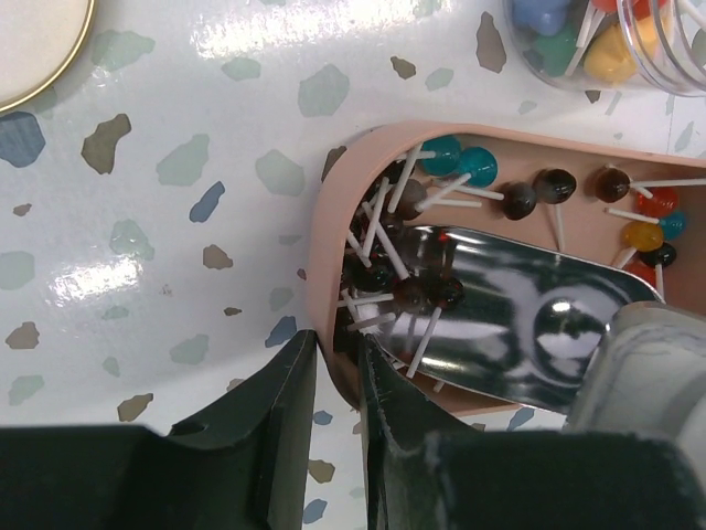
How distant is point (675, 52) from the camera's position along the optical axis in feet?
0.45

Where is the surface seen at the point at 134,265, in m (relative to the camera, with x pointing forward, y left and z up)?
(0.144, 0.076, 0.001)

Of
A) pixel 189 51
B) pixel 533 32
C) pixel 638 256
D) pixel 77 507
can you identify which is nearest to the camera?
pixel 77 507

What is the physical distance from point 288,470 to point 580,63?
0.515 ft

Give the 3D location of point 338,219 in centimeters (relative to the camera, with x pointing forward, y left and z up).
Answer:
(12.3, 0.6, 1.4)

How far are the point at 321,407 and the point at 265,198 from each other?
97 mm

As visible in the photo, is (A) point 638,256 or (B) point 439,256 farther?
(A) point 638,256

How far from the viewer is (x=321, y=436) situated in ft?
0.65

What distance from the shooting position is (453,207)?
0.17 m

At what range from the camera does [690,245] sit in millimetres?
203

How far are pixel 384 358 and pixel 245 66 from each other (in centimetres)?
9.9

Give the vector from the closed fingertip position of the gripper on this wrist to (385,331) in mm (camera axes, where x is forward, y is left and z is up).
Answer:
(11, -18, 1)

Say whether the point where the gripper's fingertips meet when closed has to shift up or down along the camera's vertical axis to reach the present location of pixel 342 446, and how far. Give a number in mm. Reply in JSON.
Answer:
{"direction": "down", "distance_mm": 60}

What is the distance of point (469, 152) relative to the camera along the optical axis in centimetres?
16.1

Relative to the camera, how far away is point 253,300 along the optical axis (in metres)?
0.16

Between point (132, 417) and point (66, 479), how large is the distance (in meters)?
0.15

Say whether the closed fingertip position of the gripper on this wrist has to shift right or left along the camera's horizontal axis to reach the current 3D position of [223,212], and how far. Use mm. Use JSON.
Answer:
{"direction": "left", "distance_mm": 39}

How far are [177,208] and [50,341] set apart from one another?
63 mm

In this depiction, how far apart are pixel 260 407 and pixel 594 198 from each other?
18.0cm

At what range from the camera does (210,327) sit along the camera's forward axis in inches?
6.33

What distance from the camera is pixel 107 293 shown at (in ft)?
0.47

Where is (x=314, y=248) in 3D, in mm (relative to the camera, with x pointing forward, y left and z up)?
(145, 15, 7)

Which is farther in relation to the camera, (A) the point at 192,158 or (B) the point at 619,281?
(B) the point at 619,281

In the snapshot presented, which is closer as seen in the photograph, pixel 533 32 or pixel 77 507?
pixel 77 507

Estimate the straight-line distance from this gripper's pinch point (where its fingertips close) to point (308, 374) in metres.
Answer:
0.04

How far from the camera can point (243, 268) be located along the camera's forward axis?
0.16 m

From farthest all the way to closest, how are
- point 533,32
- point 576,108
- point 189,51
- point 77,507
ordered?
point 576,108 → point 533,32 → point 189,51 → point 77,507
